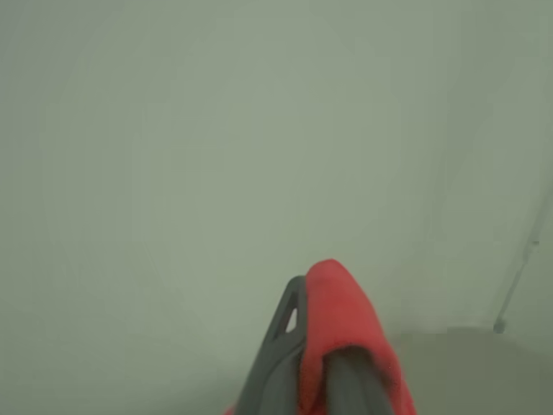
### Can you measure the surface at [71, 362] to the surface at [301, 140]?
The Euclidean distance from the surface at [71, 362] to the surface at [301, 140] measures 0.386 m.

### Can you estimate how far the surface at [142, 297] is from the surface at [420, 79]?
The distance separating the surface at [420, 79] and the surface at [142, 297] is roughly 0.525 m.

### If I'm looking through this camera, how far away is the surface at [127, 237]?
The photo places the surface at [127, 237] at a depth of 0.386 m.

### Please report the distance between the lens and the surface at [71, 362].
By my estimate, the surface at [71, 362] is 0.425 m from the camera.

